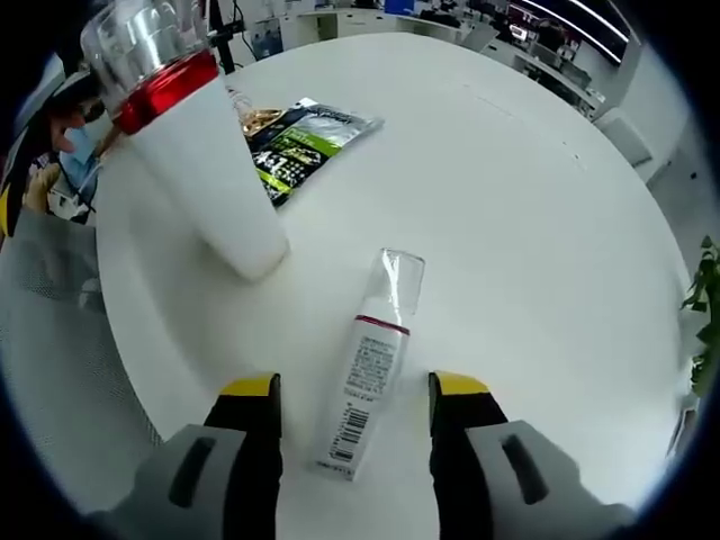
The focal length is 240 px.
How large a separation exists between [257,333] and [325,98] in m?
0.287

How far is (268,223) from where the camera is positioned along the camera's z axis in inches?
4.68

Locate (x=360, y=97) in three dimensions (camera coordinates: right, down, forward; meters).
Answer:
(0.005, -0.224, 0.249)

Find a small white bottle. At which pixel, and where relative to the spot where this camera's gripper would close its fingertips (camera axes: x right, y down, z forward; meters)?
(369, 377), offset (-0.006, -0.009, -0.032)

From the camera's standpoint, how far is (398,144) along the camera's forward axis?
203mm

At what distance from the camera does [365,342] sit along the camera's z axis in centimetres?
10.2

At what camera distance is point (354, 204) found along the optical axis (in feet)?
0.561

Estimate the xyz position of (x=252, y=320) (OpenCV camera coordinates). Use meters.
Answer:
(-0.064, 0.031, 0.136)

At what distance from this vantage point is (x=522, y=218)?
6.64 inches

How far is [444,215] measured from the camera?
167 mm

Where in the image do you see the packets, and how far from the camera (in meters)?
(298, 141), 0.200 meters

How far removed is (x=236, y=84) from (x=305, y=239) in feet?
1.360

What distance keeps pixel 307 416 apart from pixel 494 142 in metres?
0.316

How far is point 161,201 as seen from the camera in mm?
183

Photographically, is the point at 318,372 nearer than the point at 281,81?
Yes

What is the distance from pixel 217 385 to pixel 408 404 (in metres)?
0.116

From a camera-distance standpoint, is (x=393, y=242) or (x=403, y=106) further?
(x=403, y=106)

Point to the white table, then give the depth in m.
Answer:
(529, 203), 0.177 m

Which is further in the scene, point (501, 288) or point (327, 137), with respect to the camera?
point (327, 137)

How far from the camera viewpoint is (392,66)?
315mm
